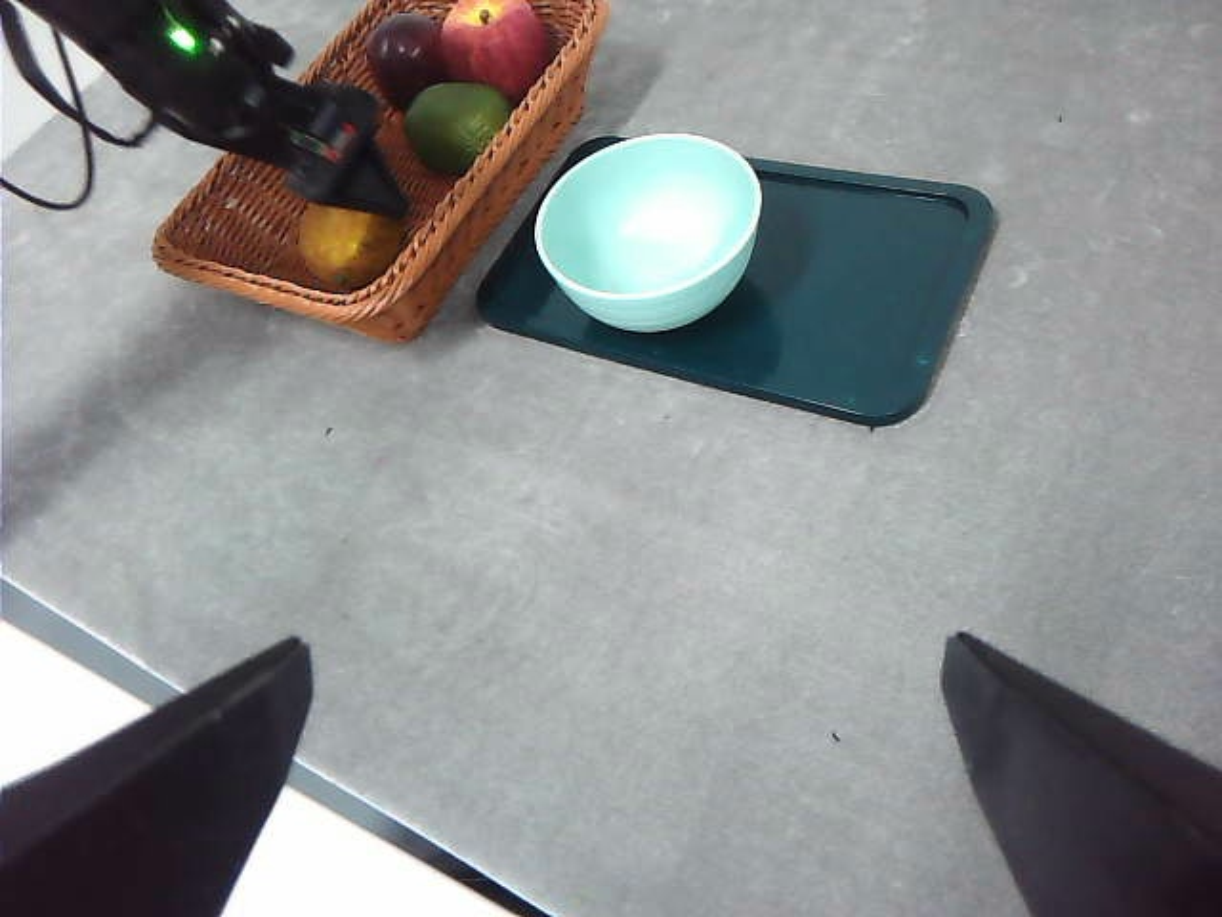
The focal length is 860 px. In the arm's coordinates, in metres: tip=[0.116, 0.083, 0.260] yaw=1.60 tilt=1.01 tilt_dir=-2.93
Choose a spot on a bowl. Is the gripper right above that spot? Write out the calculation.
Bowl: at (646, 228)
Where the gripper would land: (809, 915)
Offset right in the image ~ -0.051 m
Offset up in the image ~ 0.353 m
Image right, in the arm's axes = (cos(yaw), sin(yaw)) = (cos(1.60), sin(1.60)) = (-0.029, 1.000)
Image up, in the arm's axes = (-sin(yaw), cos(yaw)) = (-1.000, -0.029)
Move = offset right * image right + offset up * image up = -0.051 * (-0.029, 1.000) + 0.353 * (-1.000, -0.029) = (-0.352, -0.061) m
New position = tip + move = (0.116, 0.083) + (-0.352, -0.061) = (-0.236, 0.022) m
Distance to move = sqrt((-0.352)**2 + (-0.061)**2) = 0.357 m
Lined up (within 0.02 m)? 0.357 >= 0.02, so no
